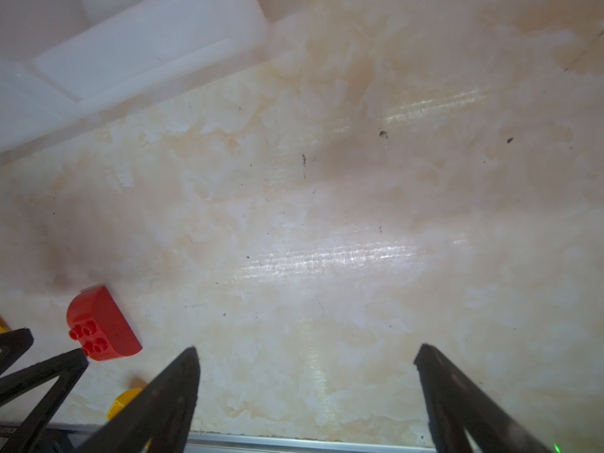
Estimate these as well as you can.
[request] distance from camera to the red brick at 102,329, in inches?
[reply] Roughly 8.4 in from the viewpoint.
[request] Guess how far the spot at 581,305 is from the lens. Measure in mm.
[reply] About 139 mm from the camera.
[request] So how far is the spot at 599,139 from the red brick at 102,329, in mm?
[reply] The distance is about 337 mm.
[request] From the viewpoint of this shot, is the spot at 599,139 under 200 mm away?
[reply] Yes.
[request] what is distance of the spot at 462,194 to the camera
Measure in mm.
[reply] 134 mm.
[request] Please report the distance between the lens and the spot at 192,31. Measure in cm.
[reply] 10.2 cm or so.
